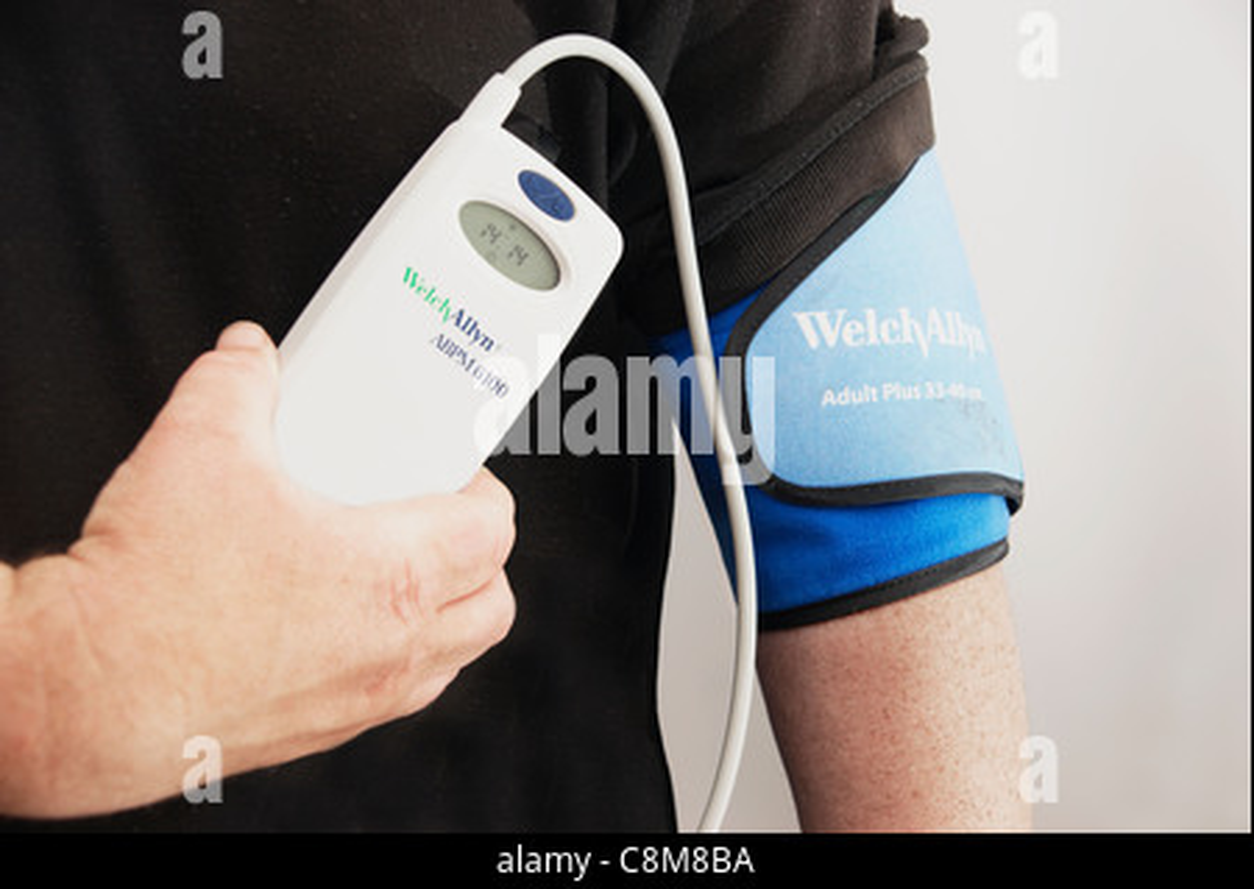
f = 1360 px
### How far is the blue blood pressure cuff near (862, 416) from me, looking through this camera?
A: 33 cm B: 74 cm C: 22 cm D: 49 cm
D: 49 cm

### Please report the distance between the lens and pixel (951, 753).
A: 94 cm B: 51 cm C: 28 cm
B: 51 cm

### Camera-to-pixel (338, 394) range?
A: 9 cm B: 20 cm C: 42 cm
C: 42 cm

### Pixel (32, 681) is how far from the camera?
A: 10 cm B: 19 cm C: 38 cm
C: 38 cm

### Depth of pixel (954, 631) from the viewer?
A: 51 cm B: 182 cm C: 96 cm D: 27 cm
A: 51 cm

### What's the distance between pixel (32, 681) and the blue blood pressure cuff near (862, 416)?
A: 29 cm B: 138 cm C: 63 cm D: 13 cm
A: 29 cm

